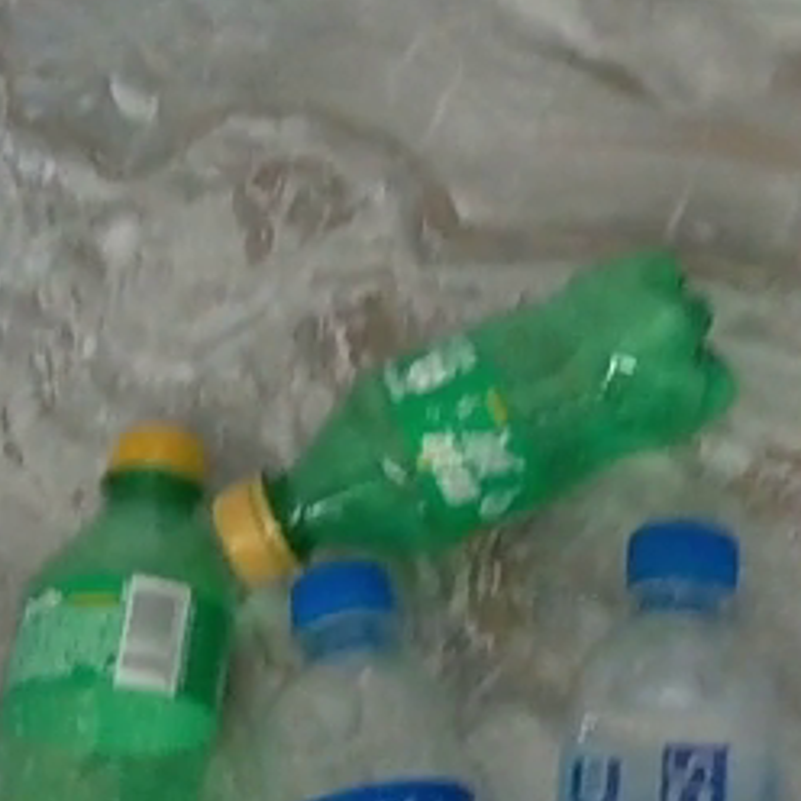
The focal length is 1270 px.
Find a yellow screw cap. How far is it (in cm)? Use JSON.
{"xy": [156, 447], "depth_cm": 39.9}
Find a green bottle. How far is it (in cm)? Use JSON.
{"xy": [114, 676], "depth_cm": 33.8}
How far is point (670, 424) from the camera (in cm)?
38.7
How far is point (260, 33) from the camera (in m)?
0.530
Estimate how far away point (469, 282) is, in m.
0.455
